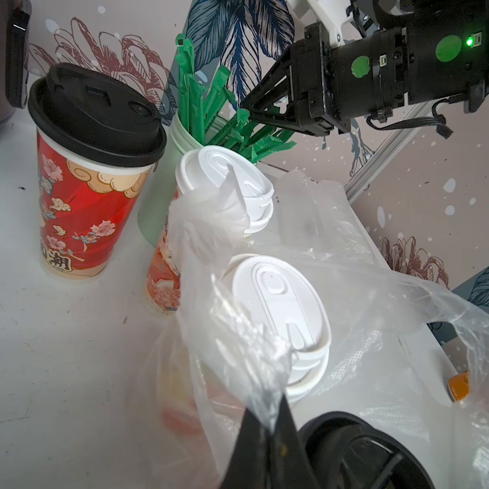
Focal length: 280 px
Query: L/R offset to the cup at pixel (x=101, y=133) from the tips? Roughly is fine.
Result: left by 11 centimeters
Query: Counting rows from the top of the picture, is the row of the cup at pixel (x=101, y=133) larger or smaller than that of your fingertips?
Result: smaller
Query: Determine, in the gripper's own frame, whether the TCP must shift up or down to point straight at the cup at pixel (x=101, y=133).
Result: up
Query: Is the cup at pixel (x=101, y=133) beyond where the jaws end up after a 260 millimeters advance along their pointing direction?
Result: no
